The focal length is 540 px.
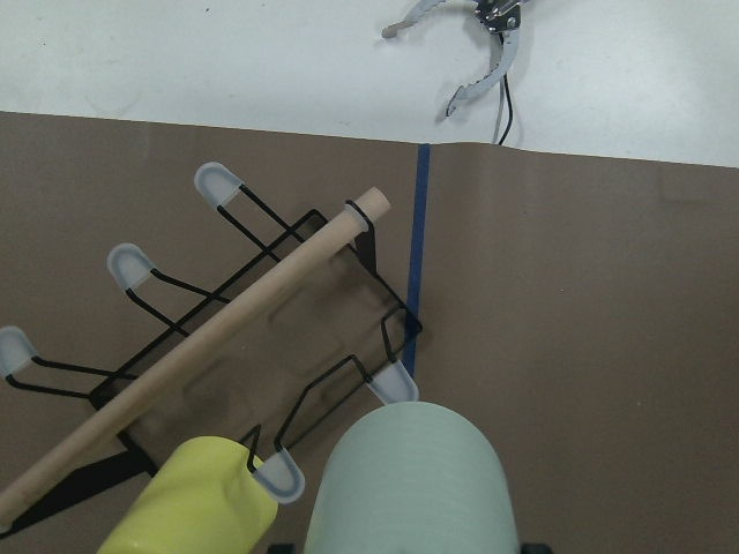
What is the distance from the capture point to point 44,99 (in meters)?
0.564

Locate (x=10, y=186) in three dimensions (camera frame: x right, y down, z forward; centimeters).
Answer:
(-30.1, -7.9, 44.9)

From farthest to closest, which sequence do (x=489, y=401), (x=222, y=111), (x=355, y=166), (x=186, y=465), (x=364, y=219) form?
1. (x=222, y=111)
2. (x=355, y=166)
3. (x=489, y=401)
4. (x=186, y=465)
5. (x=364, y=219)

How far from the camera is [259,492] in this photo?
0.311 metres

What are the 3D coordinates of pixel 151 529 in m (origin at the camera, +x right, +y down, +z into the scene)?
(-0.108, 0.123, 0.265)

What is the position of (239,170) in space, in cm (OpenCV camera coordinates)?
(-10.9, -9.2, 45.0)

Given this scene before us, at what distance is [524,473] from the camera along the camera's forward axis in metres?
0.415

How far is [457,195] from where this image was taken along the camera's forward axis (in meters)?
0.445

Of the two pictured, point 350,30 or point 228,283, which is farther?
point 350,30

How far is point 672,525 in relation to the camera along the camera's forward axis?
0.410 meters

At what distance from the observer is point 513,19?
0.557 m

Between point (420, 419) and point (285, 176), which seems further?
point (285, 176)

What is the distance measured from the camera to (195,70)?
571 millimetres

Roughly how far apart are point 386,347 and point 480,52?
13.67 inches

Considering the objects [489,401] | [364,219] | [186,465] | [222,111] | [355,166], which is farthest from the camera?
[222,111]

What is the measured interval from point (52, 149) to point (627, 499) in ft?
1.790

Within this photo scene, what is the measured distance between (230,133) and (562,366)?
334 mm

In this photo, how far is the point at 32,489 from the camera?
247 mm

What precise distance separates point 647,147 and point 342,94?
1.065 feet

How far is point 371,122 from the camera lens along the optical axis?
1.852 ft

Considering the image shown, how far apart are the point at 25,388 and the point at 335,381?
244mm

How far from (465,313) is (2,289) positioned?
0.378 meters

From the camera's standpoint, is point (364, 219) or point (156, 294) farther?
point (156, 294)
